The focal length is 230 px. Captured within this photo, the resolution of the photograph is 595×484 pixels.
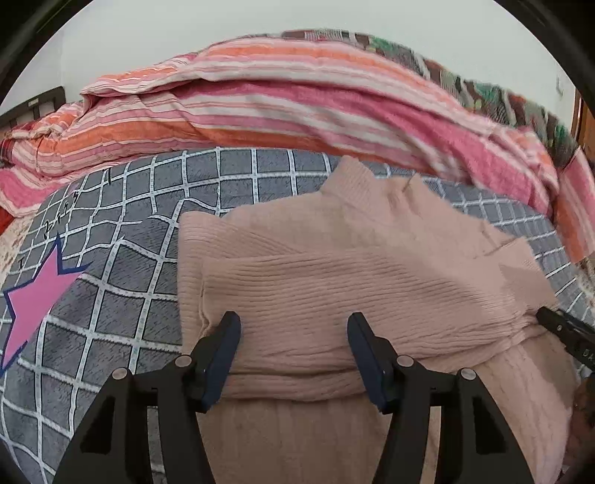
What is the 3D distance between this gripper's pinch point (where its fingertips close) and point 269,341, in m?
0.024

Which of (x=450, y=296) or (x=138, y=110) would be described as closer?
(x=450, y=296)

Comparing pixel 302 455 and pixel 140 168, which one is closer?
pixel 302 455

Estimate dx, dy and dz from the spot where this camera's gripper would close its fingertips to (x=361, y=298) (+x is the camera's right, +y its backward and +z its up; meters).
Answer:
(0.041, -0.002, 0.011)

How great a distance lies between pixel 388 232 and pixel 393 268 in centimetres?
6.2

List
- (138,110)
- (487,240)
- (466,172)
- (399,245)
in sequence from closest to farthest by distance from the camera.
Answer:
(399,245) → (487,240) → (138,110) → (466,172)

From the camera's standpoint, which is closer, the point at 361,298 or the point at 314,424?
the point at 314,424

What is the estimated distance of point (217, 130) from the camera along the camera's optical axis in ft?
0.869

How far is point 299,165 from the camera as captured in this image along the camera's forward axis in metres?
0.245

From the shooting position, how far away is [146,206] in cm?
21.8

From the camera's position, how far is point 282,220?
7.81 inches

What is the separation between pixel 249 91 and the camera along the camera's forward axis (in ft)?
0.791

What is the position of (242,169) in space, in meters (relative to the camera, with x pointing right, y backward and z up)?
(-0.057, -0.238, 0.099)

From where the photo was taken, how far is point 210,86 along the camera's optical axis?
0.237 metres

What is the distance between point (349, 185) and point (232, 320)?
181 millimetres

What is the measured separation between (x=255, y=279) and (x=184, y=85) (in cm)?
31.8

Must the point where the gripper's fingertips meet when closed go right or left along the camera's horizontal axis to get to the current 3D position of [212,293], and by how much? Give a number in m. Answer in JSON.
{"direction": "left", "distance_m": 0.046}

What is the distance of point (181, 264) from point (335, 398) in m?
0.121

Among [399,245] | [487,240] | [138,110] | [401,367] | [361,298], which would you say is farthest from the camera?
[138,110]

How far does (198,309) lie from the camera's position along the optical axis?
118 millimetres

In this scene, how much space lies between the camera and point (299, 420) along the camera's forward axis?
8.8cm

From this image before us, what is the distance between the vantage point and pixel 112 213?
0.662 ft

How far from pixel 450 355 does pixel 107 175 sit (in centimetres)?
40.3

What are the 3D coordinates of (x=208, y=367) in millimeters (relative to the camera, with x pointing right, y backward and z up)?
(-31, -71, -39)

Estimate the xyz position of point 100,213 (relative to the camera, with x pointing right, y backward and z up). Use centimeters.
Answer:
(-22.9, -19.5, 5.4)

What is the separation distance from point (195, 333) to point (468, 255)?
0.817 feet

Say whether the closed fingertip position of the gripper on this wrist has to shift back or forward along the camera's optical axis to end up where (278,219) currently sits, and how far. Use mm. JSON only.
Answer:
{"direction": "forward", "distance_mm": 68}
